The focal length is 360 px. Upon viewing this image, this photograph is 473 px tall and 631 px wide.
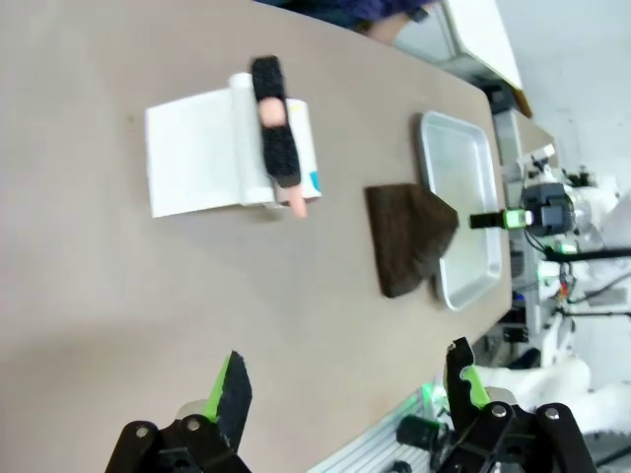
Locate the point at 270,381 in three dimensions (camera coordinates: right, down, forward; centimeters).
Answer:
(-5.0, 15.4, 37.2)

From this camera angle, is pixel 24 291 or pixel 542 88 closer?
pixel 24 291

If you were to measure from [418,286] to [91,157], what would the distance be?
1.526 feet

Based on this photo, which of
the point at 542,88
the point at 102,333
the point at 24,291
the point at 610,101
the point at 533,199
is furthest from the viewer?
the point at 542,88

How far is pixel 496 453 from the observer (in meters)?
0.078

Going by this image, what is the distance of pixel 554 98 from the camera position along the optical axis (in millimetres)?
2797

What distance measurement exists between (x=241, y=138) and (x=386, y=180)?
303mm

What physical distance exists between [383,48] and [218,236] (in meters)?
0.435

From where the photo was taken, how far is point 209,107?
0.933ft

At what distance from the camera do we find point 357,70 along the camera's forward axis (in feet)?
1.616

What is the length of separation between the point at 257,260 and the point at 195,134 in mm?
146

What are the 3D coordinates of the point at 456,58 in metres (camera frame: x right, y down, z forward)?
(0.487, -0.633, 1.057)

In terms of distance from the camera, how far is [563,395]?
0.591m

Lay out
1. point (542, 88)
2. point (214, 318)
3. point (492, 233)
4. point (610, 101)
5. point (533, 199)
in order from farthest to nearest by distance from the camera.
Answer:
point (542, 88) → point (610, 101) → point (492, 233) → point (533, 199) → point (214, 318)

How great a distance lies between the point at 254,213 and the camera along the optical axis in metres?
0.370

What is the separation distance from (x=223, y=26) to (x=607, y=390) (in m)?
0.913

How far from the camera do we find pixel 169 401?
0.294 metres

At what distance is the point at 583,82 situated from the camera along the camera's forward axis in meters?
2.496

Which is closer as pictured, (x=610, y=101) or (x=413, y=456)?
(x=413, y=456)

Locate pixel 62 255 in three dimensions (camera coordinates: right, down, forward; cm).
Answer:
(-20.8, 1.1, 24.2)

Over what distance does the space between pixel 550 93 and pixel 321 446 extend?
3782 mm

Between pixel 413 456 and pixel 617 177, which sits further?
pixel 617 177

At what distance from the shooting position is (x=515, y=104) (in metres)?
2.877
